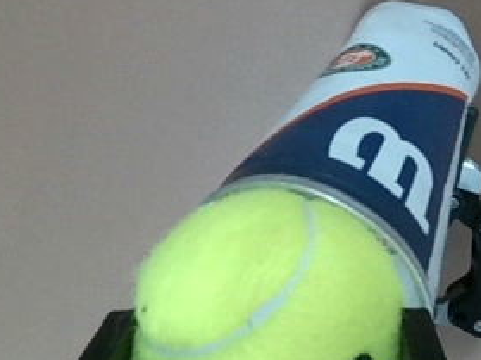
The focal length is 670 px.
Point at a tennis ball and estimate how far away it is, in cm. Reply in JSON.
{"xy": [268, 350], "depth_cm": 12.6}
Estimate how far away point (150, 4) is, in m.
0.43
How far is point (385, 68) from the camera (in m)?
0.23
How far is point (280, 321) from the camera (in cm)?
12.9
